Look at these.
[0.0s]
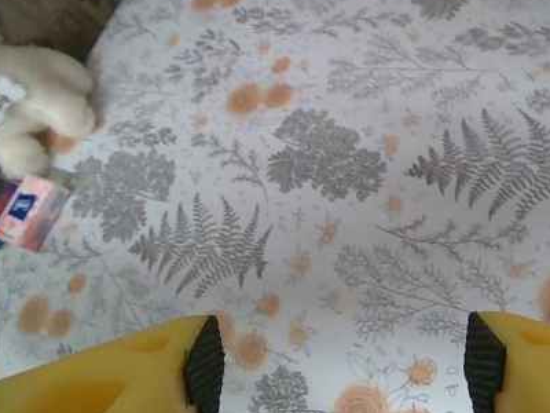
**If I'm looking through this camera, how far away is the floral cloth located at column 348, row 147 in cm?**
The floral cloth located at column 348, row 147 sits about 50.2 cm away.

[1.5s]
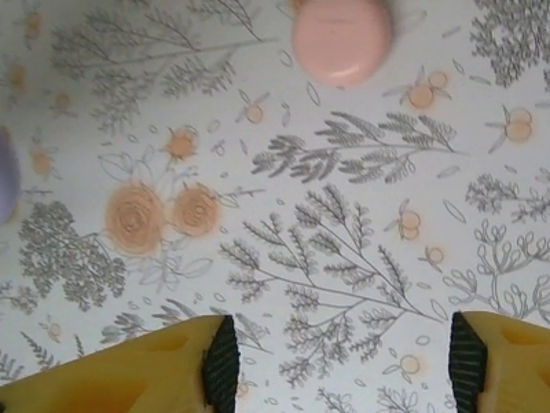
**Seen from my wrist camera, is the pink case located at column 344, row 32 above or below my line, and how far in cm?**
Around 0.8 cm up, I think.

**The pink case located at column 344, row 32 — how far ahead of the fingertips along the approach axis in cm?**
17.9 cm.

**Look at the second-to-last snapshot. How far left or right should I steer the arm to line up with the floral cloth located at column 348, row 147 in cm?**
About 1.2 cm right, I think.

